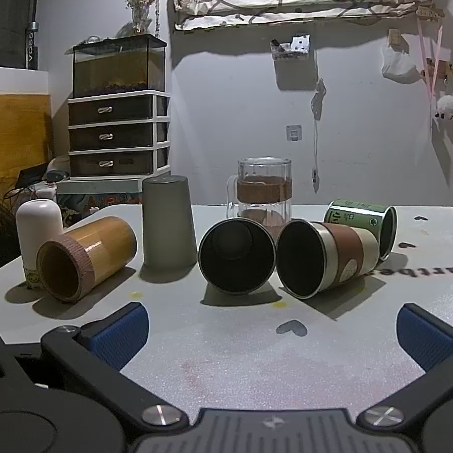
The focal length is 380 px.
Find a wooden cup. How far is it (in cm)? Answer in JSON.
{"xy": [75, 261], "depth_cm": 34.6}
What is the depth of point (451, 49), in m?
1.193
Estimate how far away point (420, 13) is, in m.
1.143
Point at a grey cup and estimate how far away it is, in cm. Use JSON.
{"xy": [168, 231], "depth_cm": 46.0}
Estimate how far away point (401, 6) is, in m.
1.141
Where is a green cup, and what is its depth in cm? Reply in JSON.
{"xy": [378, 220], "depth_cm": 46.2}
